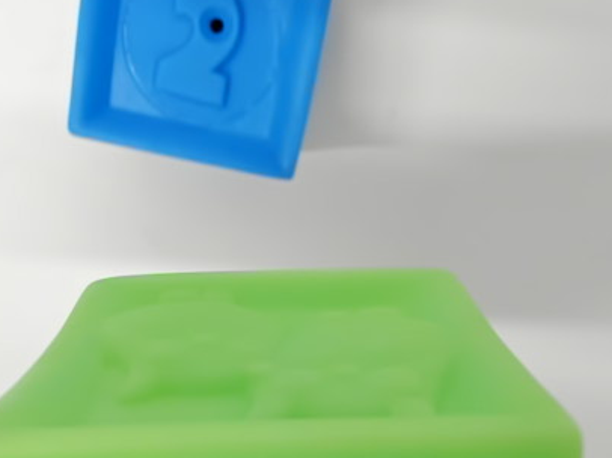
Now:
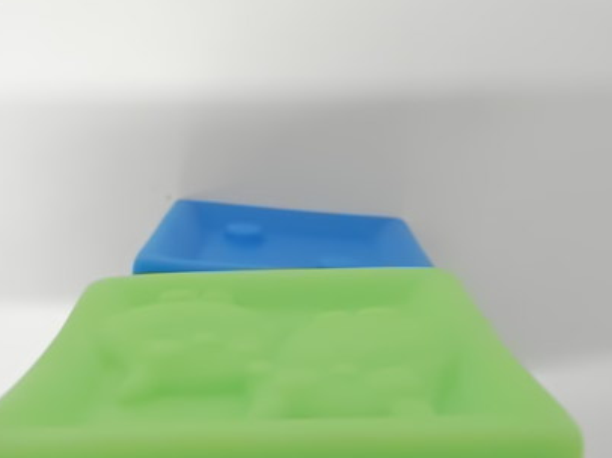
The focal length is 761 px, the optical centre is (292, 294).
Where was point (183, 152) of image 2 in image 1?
out of view
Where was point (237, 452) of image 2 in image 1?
moved
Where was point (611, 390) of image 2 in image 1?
[486, 142]
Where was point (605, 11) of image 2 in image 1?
out of view
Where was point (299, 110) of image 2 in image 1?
out of view
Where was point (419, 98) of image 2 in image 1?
out of view
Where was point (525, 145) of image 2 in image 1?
out of view
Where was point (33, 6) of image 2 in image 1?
out of view
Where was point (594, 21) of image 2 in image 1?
out of view
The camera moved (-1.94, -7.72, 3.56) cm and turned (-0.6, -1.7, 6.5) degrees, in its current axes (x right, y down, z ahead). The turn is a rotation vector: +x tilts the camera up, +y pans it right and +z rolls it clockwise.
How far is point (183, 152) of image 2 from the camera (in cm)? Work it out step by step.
In image 1: out of view, so can't triangulate
Depth ≈ 17.1 cm
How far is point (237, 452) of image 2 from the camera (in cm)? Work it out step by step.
In image 1: it moved, so can't triangulate
Depth ≈ 7.3 cm
